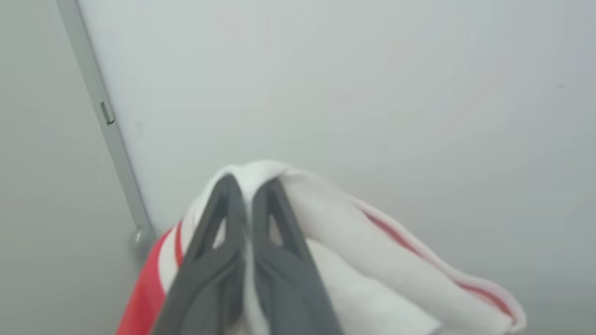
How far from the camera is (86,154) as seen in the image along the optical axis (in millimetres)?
614

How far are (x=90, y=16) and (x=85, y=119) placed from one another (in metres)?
0.14

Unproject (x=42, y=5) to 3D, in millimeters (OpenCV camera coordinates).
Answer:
(-313, -199, 520)

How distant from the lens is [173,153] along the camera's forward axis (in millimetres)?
667

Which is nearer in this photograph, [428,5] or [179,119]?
[428,5]

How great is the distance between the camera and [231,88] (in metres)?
0.57

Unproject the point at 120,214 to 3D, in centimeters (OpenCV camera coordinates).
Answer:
(-28.0, 7.4, 68.8)

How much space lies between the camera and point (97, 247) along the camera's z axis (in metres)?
0.65

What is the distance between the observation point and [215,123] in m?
0.61

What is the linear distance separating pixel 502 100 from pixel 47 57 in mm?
529

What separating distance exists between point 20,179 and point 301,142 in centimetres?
35.0

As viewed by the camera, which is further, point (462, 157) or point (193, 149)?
point (193, 149)

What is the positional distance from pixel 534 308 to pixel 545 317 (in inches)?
0.63

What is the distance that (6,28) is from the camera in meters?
0.48

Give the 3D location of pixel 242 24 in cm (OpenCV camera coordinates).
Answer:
(-6.7, -16.9, 52.2)

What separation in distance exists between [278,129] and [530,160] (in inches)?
11.29

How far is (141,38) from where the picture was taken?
0.59 m

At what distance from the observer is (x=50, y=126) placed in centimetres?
55.3

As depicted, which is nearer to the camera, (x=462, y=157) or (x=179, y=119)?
(x=462, y=157)

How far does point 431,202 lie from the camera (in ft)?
1.80

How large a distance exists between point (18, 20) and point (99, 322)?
449mm
